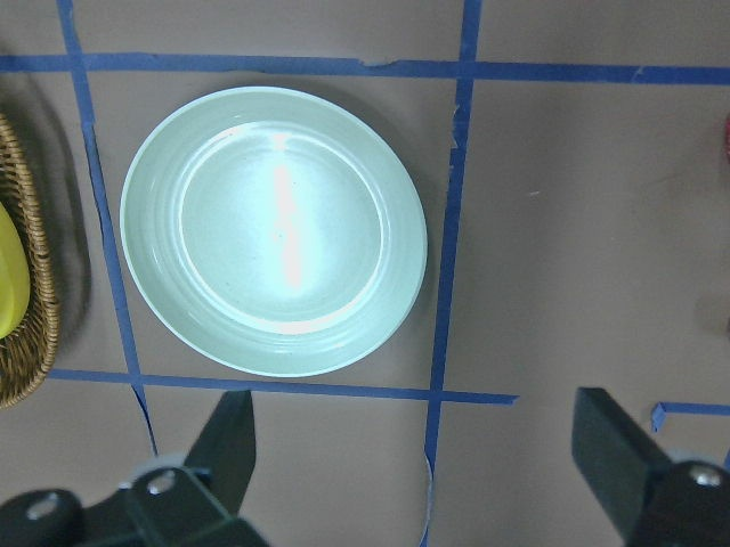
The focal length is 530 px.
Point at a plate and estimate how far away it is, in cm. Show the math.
Location: (272, 221)
Edge pixels: (121, 231), (426, 231)
Apparent span = 426 - 121 = 305 px
True span: about 19.5 cm
Distance from the camera = focal length * true span / apparent span = 530 * 19.5 / 305 = 33.9 cm
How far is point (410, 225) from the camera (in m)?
0.338
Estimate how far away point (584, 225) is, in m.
0.348
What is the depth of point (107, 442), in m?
0.454
